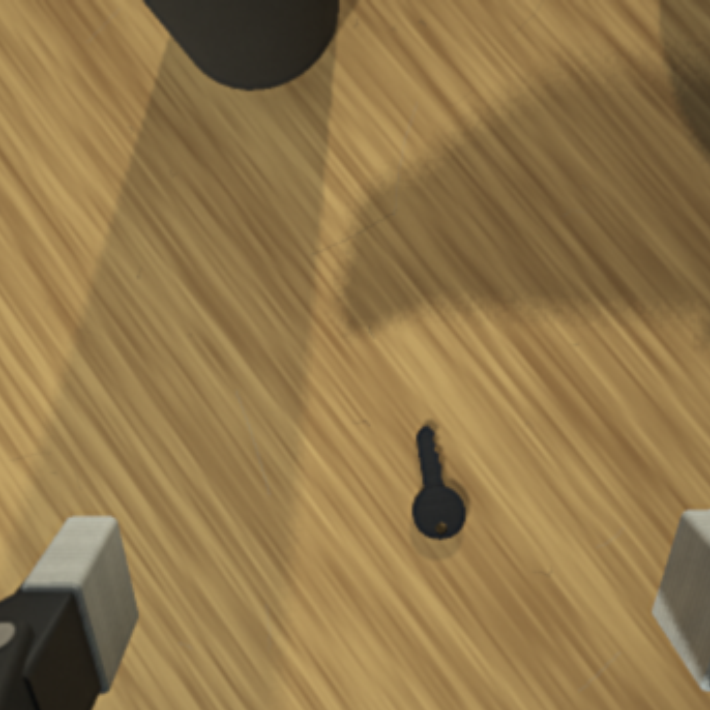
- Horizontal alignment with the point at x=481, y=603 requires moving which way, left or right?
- right
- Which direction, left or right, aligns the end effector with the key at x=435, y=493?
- right
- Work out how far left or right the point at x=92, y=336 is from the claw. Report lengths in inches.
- left 4.1 inches
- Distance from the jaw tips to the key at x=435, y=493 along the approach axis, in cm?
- about 7.3 centimetres
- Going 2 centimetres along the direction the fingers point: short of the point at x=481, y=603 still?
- yes
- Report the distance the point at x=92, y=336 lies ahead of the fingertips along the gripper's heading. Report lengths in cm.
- about 11.2 centimetres
